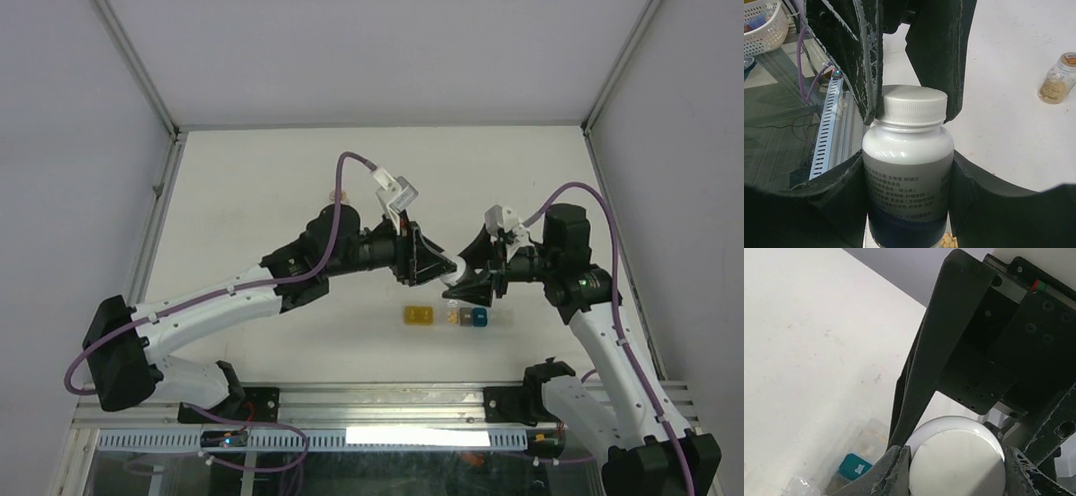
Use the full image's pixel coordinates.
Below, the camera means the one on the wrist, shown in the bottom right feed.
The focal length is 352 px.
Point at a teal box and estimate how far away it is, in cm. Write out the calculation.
Location: (854, 465)
Edge pixels: (847, 478), (860, 458)
Span in pixels = √((860 - 847)² + (478 - 458)²) = 24 px
Actual span ≈ 2.7 cm
Distance from the camera = focal length · actual span / span in pixels = 352 · 2.7 / 24 = 39.6 cm
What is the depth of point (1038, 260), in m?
0.16
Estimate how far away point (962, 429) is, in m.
0.14
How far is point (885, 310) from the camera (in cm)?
57.1
